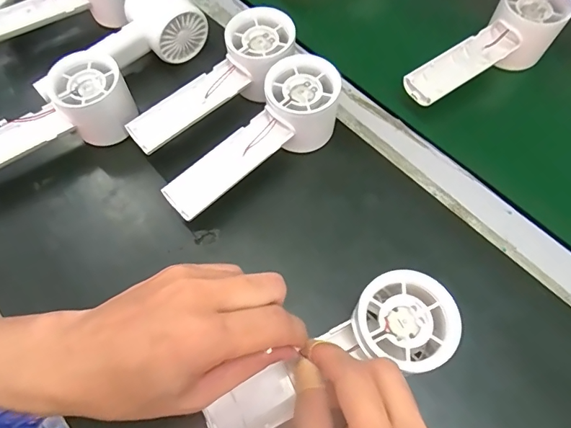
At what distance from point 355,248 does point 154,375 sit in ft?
0.621

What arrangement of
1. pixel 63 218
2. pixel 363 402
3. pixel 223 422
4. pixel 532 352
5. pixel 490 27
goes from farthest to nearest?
pixel 490 27, pixel 63 218, pixel 532 352, pixel 223 422, pixel 363 402

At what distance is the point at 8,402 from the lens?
0.200m

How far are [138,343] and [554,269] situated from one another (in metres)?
0.293

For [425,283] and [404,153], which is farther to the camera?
[404,153]

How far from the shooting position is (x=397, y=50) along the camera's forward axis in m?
0.522

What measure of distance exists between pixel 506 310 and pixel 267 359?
0.633ft

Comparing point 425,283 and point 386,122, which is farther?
point 386,122

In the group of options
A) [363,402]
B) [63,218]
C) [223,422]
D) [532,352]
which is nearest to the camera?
[363,402]

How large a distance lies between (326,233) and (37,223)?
238mm

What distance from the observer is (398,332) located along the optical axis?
25.4 cm

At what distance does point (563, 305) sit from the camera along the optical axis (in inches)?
12.09

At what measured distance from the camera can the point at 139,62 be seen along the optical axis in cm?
39.6

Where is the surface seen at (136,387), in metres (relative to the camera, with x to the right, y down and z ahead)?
(-0.067, 0.078, 0.187)

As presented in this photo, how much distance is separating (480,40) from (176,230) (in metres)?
0.314

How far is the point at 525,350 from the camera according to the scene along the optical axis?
12.06 inches

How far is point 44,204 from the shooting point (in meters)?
0.343

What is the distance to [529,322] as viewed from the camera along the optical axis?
310 millimetres

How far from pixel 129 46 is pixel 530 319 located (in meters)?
0.392

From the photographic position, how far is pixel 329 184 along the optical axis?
345 mm

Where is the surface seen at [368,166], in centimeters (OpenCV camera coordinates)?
(6.7, -3.9, 34.9)

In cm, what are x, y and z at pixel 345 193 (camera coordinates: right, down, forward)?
(4.8, -1.6, 34.0)
